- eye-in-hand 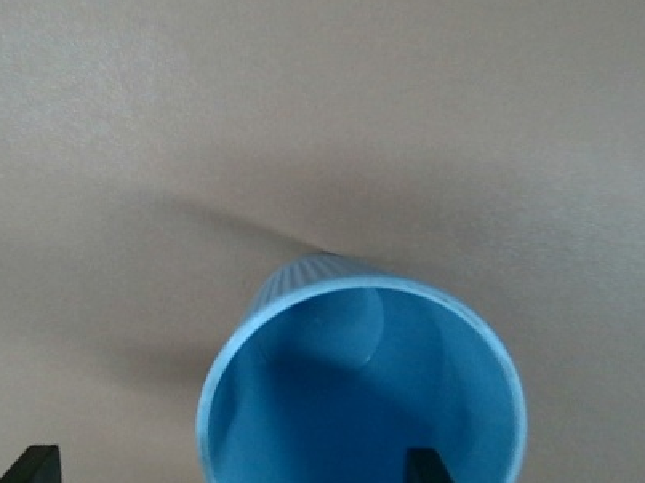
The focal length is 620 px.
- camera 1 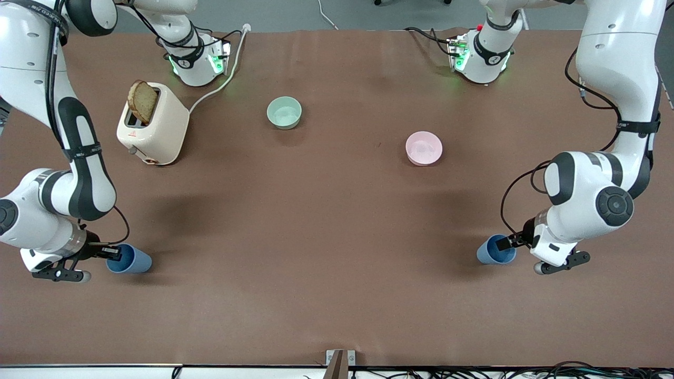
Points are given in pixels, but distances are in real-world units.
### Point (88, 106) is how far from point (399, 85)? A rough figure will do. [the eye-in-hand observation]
Measured in 3D, the distance from point (399, 85) to point (88, 106) is 12cm.

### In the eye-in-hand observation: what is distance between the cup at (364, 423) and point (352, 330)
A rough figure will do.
From the cup at (364, 423) to point (352, 330) it is 4cm.

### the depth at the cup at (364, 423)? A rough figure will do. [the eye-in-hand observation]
Seen from the camera, the cup at (364, 423) lies at a depth of 23cm.

